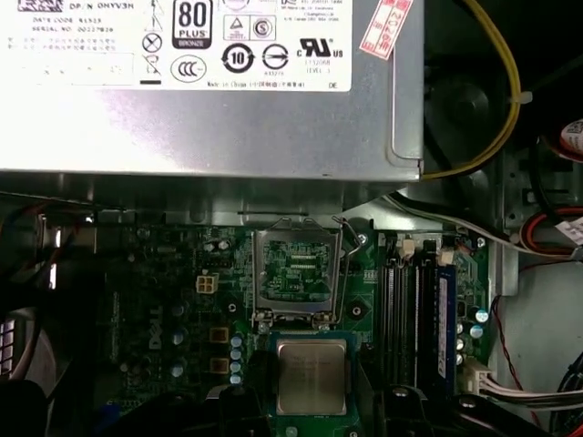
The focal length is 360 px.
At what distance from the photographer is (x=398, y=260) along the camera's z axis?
0.689ft

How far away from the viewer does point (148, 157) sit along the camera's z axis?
7.9 cm

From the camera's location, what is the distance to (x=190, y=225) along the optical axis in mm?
220

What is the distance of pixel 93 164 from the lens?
7.9 cm

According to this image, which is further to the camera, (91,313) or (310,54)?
(91,313)

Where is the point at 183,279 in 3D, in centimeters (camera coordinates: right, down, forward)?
(-6.5, 3.4, 21.9)

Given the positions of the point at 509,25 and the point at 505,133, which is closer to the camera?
the point at 505,133

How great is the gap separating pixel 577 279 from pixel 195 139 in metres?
0.263

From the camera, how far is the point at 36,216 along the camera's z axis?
0.572 feet

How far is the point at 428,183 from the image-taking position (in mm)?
230

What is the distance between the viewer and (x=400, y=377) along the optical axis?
0.214 metres

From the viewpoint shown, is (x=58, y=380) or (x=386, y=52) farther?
(x=58, y=380)

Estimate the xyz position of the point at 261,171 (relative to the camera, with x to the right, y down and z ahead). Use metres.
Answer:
(-0.006, -0.011, 0.079)

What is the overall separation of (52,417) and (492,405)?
0.173m

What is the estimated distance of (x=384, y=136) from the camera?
0.258ft

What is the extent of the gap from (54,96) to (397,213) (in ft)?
0.627

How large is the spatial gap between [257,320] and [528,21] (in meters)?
0.219

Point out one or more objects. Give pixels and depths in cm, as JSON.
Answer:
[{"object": "socket", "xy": [311, 371], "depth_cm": 15.1}, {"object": "green motherboard", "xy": [164, 299], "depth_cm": 21.8}]
